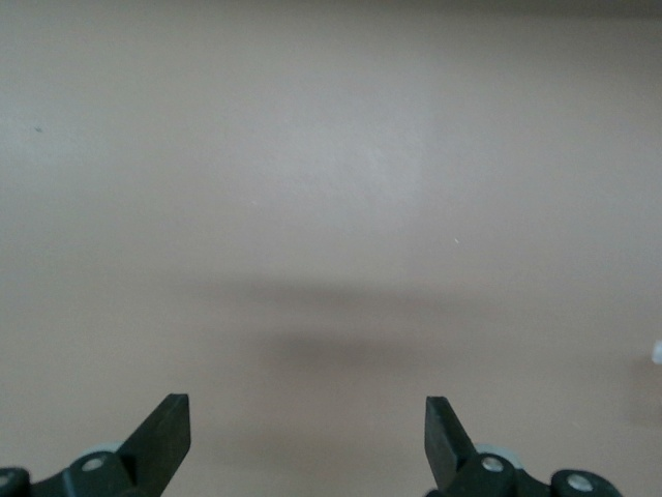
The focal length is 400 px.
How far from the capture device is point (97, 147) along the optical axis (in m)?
0.54

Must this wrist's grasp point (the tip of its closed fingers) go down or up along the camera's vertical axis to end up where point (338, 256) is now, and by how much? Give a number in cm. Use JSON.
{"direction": "up", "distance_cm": 5.8}

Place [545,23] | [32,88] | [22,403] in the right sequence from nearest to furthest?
[545,23] → [32,88] → [22,403]

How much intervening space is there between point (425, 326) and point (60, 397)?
20.91 inches

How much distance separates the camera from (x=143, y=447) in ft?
0.38

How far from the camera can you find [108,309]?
558 mm

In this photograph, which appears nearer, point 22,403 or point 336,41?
point 336,41

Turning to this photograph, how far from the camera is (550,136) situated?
0.51 metres

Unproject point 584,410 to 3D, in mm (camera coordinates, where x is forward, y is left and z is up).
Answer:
(545, -344, -216)

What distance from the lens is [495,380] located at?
0.55m

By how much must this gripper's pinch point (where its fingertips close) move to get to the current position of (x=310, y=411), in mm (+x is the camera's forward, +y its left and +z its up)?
(396, 22, -160)

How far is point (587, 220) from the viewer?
51.8 cm

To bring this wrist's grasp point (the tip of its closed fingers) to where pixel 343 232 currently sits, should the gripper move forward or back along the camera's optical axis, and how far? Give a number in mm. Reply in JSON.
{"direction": "forward", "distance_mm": 369}

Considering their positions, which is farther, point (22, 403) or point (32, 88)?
point (22, 403)

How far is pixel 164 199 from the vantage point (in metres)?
0.54

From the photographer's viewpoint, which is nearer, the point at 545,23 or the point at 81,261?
the point at 545,23

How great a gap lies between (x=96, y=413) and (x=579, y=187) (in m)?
0.73

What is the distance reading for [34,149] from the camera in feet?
1.77

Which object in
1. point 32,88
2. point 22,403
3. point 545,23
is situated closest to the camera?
point 545,23

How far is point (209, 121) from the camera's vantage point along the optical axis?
526mm

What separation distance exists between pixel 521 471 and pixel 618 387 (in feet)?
1.85

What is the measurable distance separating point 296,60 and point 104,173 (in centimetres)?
29.8

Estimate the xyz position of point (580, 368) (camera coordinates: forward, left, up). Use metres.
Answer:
(0.539, -0.334, -0.156)

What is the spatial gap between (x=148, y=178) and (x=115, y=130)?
0.251 feet

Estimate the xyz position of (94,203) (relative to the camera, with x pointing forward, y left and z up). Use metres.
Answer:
(0.543, 0.327, 0.068)

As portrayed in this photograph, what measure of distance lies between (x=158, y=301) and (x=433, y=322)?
1.243 feet

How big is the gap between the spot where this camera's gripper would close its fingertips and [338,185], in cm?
39.3
